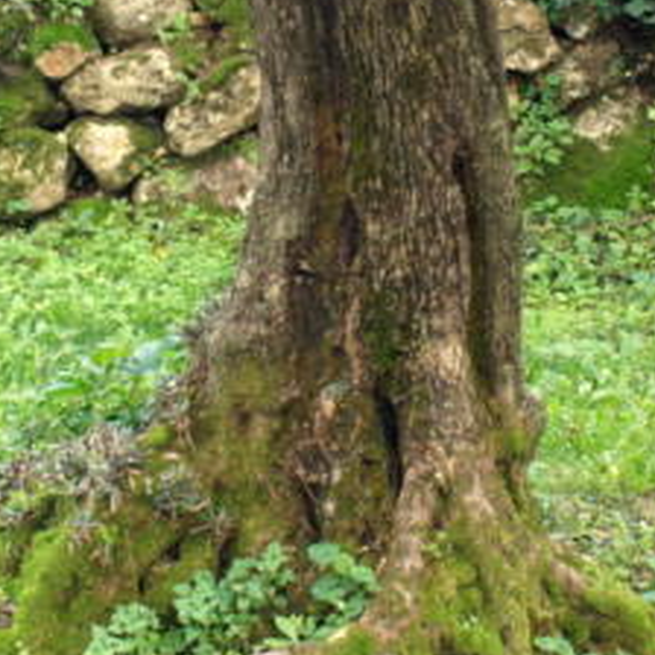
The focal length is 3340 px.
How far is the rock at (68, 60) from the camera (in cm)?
1060.0
